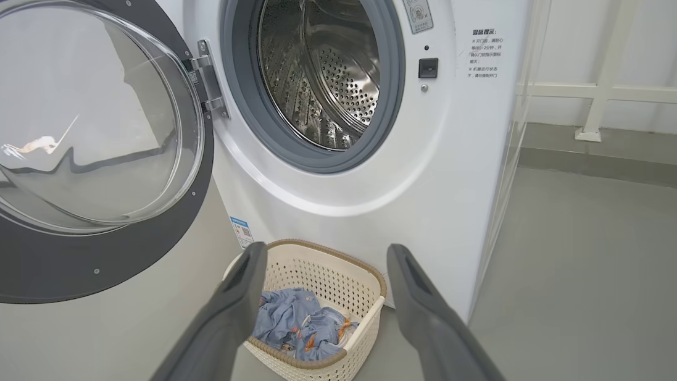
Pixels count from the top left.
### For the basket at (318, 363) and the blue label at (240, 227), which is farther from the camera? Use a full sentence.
Between the basket at (318, 363) and the blue label at (240, 227), the greater distance from the camera belongs to the blue label.

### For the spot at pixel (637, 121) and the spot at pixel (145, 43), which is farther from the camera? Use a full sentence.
Between the spot at pixel (637, 121) and the spot at pixel (145, 43), the greater distance from the camera belongs to the spot at pixel (637, 121).

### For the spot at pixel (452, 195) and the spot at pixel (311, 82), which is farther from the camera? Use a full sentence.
Between the spot at pixel (452, 195) and the spot at pixel (311, 82), the greater distance from the camera belongs to the spot at pixel (311, 82).

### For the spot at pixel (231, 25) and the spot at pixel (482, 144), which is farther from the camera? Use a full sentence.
Between the spot at pixel (231, 25) and the spot at pixel (482, 144), the greater distance from the camera belongs to the spot at pixel (231, 25).

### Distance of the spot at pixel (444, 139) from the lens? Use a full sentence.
The camera is separated from the spot at pixel (444, 139) by 14.8 inches.

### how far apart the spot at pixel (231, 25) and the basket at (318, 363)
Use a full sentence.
As the crow flies, the spot at pixel (231, 25) to the basket at (318, 363) is 19.9 inches.

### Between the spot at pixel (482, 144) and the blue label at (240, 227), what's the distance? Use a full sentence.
The straight-line distance between the spot at pixel (482, 144) and the blue label at (240, 227) is 22.6 inches.

